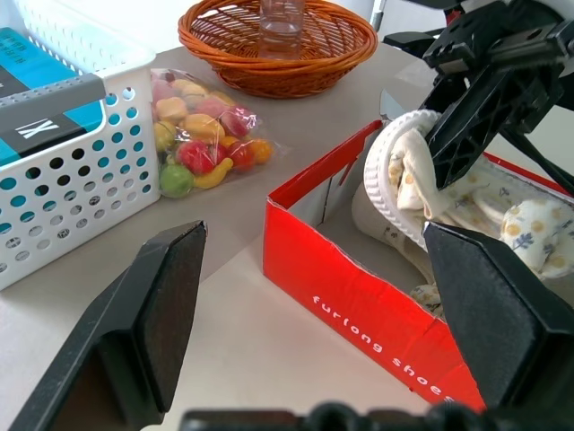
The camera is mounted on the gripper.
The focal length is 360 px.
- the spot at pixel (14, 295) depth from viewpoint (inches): 9.3
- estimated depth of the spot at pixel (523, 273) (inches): 2.7
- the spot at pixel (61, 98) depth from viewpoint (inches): 7.1
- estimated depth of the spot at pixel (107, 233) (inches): 11.1
